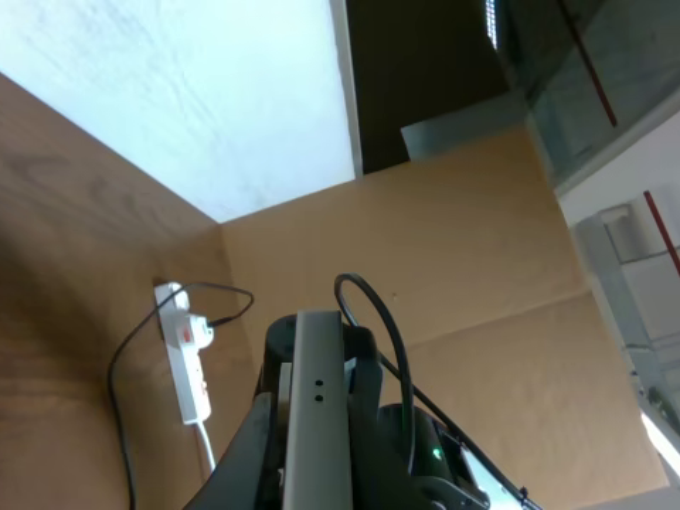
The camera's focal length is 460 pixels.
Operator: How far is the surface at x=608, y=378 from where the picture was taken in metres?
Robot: 0.975m
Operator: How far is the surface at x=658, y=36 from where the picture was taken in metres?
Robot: 2.228m
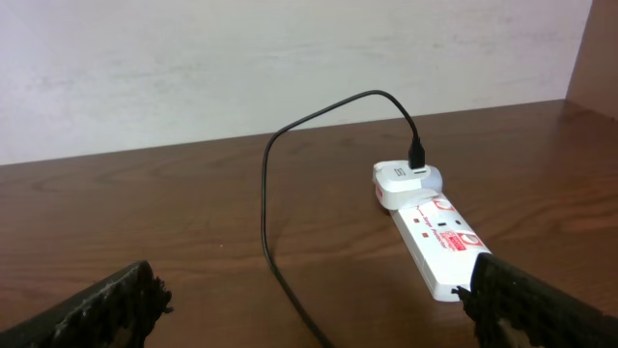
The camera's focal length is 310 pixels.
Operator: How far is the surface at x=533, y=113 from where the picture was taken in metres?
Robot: 0.577m
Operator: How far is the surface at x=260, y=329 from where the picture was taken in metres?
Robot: 0.263m
